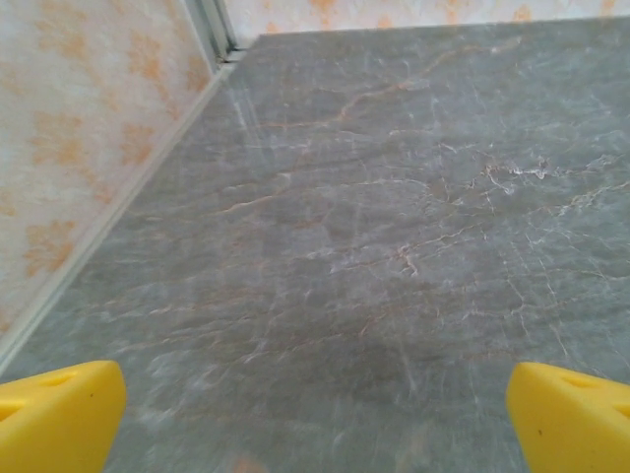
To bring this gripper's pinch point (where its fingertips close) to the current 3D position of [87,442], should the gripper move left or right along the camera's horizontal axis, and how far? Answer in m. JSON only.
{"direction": "left", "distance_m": 0.048}

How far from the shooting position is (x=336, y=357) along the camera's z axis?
20.3 cm

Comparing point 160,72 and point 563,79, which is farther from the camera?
point 160,72

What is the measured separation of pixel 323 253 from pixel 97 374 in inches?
6.79

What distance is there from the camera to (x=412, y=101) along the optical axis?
1.078ft

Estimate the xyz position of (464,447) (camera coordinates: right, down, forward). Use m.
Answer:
(0.067, 0.091, 0.167)

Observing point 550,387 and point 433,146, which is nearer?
point 550,387

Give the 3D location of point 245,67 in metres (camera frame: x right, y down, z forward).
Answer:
(-0.071, -0.188, 0.426)

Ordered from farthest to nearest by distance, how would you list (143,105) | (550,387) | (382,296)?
(143,105), (382,296), (550,387)

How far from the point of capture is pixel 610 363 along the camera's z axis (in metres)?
0.176

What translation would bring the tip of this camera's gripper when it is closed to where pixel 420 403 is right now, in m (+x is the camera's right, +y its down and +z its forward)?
(0.051, 0.043, 0.088)

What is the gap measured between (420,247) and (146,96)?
344mm

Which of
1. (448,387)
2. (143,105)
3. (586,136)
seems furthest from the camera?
(143,105)

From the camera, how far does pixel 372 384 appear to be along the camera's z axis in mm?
190

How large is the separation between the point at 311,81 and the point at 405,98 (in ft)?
0.326

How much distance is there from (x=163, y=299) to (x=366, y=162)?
173 millimetres

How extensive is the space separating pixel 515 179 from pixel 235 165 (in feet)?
0.686

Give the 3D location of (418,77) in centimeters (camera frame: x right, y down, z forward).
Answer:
(9.9, -14.6, 35.1)

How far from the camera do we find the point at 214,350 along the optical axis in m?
0.219

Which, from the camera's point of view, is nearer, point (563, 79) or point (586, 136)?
point (586, 136)

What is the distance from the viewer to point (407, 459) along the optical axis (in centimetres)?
16.8

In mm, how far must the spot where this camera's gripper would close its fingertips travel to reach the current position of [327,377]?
110

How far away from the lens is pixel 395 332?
0.205m

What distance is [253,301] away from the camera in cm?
23.4

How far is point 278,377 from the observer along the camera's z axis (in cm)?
20.2

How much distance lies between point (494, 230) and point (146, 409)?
22.3cm

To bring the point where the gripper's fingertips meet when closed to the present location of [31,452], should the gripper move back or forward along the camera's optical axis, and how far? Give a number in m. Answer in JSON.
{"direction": "back", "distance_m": 0.028}
